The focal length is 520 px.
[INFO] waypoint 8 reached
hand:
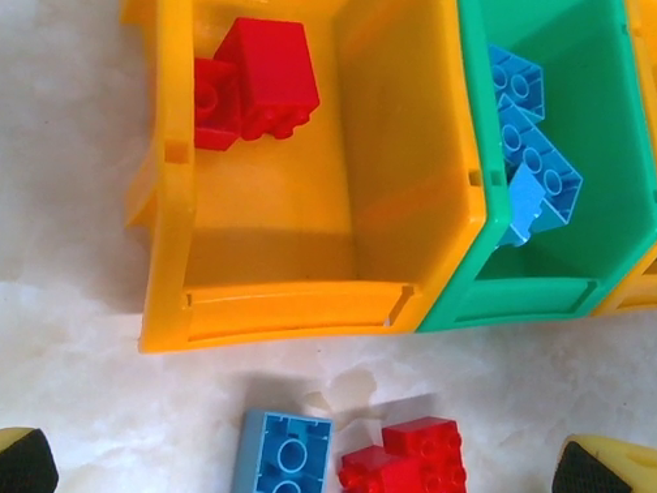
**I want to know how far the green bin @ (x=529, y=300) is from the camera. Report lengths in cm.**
25.6

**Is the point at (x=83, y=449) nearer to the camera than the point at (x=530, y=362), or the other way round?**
point at (x=83, y=449)

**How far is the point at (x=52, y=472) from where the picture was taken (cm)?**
9.2

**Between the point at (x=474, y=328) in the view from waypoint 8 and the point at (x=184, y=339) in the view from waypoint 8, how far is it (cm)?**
17.7

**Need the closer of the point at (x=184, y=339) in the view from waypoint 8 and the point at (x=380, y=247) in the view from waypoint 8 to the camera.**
point at (x=184, y=339) in the view from waypoint 8

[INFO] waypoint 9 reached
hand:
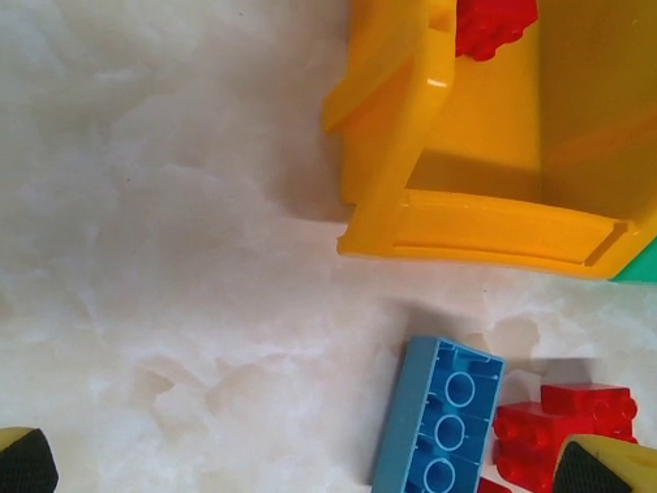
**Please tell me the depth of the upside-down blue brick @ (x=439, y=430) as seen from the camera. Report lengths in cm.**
19.2

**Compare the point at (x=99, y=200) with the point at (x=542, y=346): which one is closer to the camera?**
point at (x=99, y=200)

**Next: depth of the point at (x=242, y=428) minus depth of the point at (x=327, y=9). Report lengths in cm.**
-3.5

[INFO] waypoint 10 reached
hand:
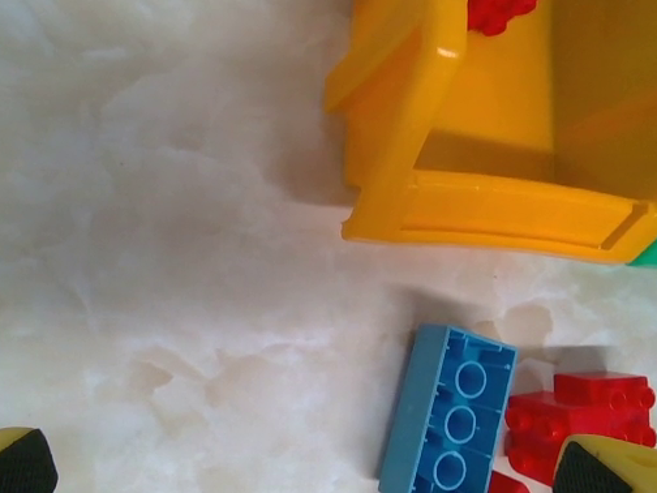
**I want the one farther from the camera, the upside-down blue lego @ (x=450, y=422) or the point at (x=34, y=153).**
upside-down blue lego @ (x=450, y=422)

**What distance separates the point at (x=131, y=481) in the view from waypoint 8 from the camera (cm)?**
18.8

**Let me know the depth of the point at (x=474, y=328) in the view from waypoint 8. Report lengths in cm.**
29.1

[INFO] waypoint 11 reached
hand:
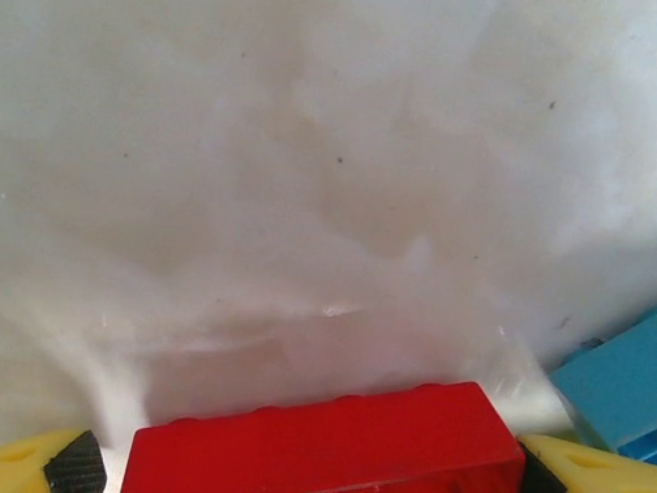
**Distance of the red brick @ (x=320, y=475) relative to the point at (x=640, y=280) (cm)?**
6.9

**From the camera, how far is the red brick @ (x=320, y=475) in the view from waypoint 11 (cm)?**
7.9

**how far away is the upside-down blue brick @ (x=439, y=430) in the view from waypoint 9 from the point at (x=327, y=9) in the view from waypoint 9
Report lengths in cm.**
17.3

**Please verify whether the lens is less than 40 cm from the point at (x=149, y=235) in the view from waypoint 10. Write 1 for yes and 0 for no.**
1

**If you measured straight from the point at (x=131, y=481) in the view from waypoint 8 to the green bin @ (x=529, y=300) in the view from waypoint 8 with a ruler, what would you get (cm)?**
19.6

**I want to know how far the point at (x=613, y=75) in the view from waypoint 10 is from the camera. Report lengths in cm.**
20.2

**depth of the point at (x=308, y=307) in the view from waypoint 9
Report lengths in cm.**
19.5

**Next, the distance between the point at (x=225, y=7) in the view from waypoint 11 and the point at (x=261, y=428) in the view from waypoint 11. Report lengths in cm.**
6.7

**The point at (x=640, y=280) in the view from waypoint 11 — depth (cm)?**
9.8

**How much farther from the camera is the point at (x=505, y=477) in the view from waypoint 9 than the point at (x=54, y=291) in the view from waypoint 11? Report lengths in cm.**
12.9

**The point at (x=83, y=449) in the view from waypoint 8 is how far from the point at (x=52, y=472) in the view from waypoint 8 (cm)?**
10.3

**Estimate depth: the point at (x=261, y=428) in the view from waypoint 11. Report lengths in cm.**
8.9

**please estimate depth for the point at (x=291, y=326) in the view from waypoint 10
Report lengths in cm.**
18.2

